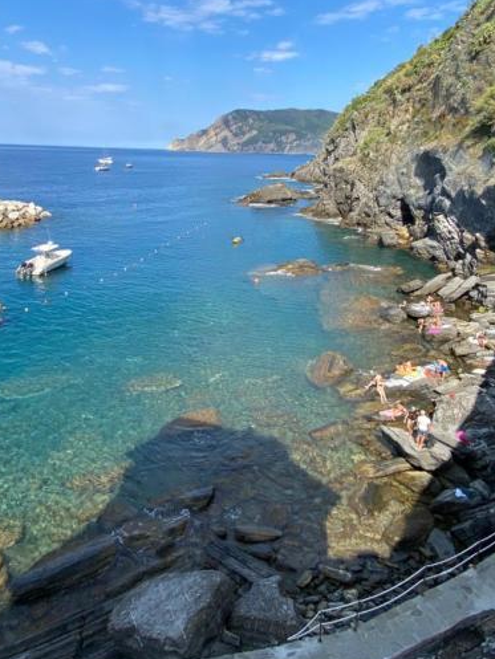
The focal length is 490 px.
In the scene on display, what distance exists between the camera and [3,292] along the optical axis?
3655 cm

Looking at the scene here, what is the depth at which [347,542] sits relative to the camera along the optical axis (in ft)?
52.4

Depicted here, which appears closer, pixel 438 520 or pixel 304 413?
pixel 438 520

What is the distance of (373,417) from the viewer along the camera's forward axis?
22.2 m

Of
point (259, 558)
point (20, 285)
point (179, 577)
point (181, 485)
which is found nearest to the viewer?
point (179, 577)

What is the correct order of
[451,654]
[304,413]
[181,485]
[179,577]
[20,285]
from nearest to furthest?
[451,654] < [179,577] < [181,485] < [304,413] < [20,285]

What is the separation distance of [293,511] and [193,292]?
23575 mm

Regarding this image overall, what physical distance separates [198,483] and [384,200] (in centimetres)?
4729

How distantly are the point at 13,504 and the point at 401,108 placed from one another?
5870cm

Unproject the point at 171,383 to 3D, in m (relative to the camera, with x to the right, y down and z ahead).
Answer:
(-3.84, 2.48, 24.54)

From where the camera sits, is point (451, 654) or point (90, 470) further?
point (90, 470)

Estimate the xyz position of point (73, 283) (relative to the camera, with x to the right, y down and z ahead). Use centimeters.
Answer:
(-1449, -395, 3923)

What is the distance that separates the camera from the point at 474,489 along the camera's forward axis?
17112mm

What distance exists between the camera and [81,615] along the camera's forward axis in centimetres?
1209

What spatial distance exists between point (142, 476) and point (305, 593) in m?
6.88

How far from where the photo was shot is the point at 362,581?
47.4 feet

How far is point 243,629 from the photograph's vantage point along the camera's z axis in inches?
472

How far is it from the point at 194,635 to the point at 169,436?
32.7 ft

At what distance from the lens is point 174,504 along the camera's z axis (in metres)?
17.1

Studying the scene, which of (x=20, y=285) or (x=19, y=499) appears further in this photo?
(x=20, y=285)

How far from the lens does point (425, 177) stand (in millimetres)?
48650

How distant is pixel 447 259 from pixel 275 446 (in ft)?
99.1

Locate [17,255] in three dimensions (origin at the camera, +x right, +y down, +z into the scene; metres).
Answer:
(-23.36, -7.58, 46.88)
